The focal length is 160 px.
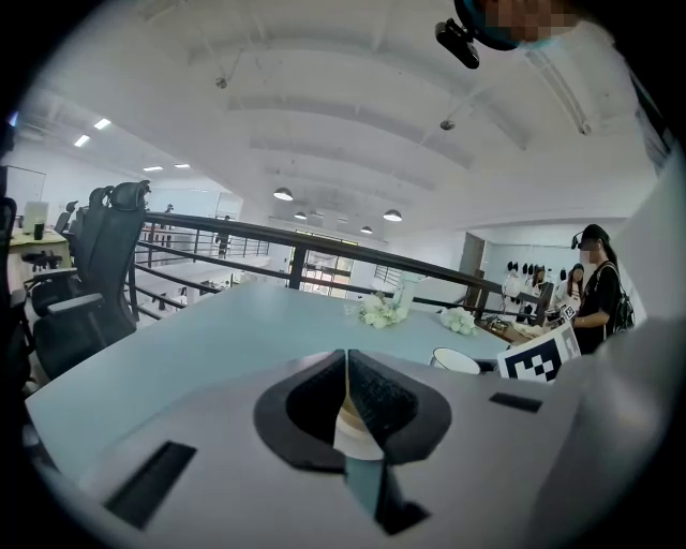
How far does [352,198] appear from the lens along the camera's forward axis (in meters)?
5.511

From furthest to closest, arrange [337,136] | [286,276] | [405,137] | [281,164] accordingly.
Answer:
[281,164] > [337,136] > [405,137] > [286,276]

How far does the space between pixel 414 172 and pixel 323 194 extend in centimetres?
324.8

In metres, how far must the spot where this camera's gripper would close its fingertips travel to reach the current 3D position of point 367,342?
0.314

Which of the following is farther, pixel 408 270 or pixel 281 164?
pixel 281 164

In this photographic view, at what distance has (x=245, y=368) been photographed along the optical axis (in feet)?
0.704

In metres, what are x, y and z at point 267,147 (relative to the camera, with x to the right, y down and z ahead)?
(-2.049, -3.401, 3.472)

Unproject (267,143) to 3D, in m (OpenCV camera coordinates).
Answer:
(-1.983, -3.404, 3.315)

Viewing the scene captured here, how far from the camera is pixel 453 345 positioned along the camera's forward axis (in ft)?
1.443

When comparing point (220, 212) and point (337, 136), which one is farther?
point (220, 212)

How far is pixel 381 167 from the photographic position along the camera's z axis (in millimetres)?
3765

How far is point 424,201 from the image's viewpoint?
4.466 m

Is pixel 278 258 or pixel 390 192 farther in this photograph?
pixel 278 258

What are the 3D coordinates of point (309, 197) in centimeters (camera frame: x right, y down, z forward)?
(-131.4, -290.1, 579.5)

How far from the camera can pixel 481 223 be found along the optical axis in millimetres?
2577

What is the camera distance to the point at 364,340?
404 millimetres

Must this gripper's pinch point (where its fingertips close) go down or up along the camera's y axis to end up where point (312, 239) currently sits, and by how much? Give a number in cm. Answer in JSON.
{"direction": "up", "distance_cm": 22.7}

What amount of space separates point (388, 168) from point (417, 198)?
1567 mm

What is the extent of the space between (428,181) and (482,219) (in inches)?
75.76

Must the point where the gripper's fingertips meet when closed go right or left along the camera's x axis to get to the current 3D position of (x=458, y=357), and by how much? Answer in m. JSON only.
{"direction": "right", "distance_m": 0.175}

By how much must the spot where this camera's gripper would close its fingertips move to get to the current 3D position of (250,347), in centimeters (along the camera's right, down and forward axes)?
(-18.5, 8.8, 15.7)

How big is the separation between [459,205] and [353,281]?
16.433ft

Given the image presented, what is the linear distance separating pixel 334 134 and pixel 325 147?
521 millimetres

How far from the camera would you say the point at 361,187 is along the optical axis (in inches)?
188.28

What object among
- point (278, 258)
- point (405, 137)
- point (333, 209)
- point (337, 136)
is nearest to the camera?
point (405, 137)

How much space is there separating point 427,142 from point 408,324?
3.778 meters

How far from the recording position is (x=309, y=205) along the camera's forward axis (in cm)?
601.3
